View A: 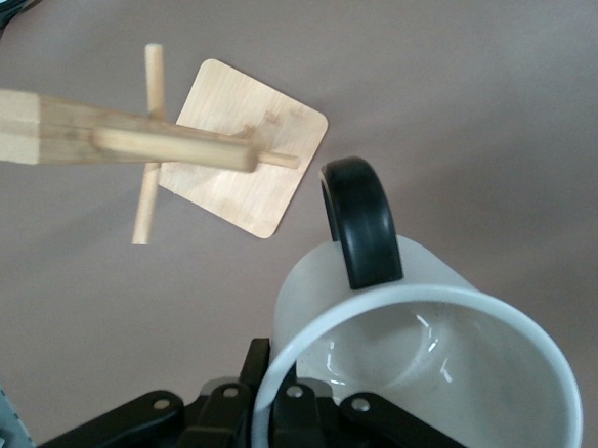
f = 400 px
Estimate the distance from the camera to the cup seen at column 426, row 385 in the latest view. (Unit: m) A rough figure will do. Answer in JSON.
{"result_m": 0.19}
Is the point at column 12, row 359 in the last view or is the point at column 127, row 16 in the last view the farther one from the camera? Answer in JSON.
{"result": "point at column 12, row 359 in the last view"}
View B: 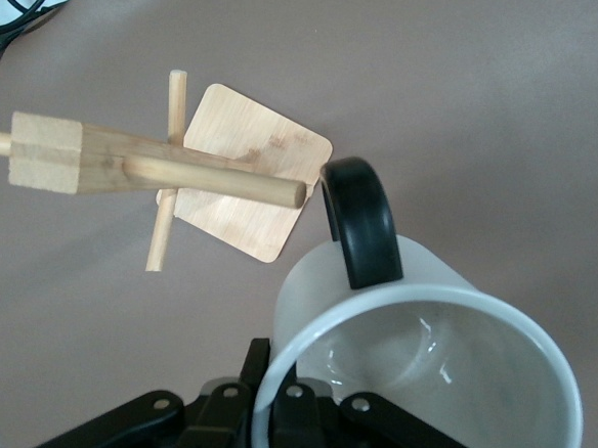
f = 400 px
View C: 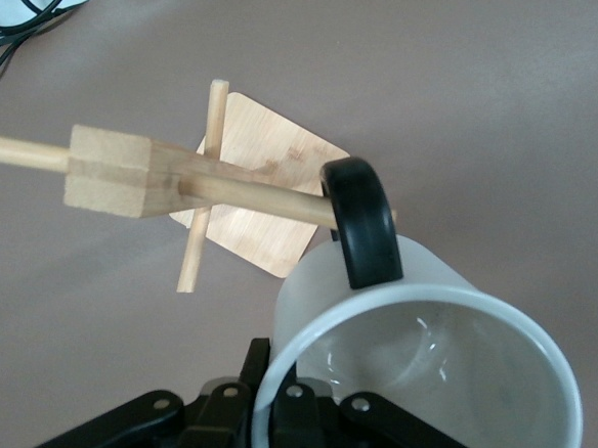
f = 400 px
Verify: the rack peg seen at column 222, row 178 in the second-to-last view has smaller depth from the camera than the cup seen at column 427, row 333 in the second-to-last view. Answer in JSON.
{"result": true}
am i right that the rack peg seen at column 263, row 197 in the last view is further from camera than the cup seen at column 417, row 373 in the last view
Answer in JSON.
{"result": false}
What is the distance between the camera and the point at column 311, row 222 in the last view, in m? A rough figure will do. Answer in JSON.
{"result_m": 0.13}
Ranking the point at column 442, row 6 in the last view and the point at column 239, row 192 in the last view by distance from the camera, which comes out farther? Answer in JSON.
{"result": "point at column 442, row 6 in the last view"}
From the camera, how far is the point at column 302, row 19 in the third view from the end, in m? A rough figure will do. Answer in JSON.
{"result_m": 0.44}
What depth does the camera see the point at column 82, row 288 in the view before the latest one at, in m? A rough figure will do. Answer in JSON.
{"result_m": 0.49}
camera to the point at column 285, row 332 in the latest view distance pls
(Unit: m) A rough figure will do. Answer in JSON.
{"result_m": 0.13}
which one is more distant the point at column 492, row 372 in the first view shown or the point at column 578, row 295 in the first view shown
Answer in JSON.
{"result": "point at column 578, row 295 in the first view shown"}
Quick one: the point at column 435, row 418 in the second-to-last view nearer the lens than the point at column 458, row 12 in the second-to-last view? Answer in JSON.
{"result": true}
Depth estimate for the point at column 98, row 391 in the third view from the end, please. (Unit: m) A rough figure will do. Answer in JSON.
{"result_m": 0.54}
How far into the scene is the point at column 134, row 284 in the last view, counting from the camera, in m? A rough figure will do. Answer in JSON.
{"result_m": 0.47}
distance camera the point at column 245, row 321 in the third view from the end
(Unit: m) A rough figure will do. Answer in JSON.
{"result_m": 0.50}
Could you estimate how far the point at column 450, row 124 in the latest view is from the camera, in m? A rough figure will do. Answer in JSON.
{"result_m": 0.44}
